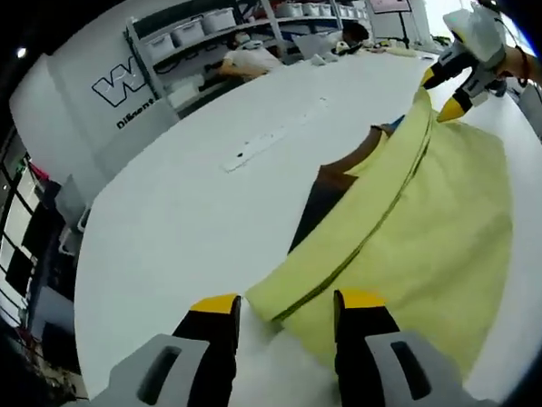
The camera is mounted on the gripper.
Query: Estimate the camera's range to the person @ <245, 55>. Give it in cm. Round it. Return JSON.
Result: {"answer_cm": 137}
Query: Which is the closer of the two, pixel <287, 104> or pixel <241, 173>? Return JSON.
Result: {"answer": "pixel <241, 173>"}
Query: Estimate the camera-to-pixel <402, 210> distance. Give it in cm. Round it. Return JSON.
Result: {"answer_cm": 14}
